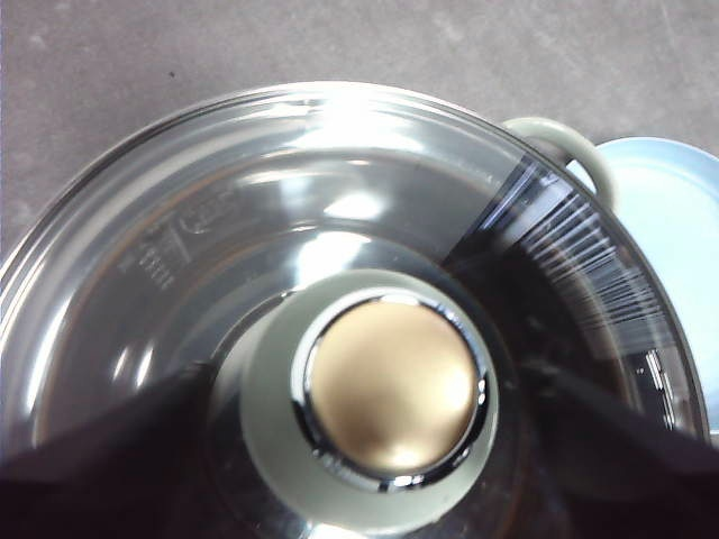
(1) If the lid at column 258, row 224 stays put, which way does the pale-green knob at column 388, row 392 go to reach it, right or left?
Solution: left
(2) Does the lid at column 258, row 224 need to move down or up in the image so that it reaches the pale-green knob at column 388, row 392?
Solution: down
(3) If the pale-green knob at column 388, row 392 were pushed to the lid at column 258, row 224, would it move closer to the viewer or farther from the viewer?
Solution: farther
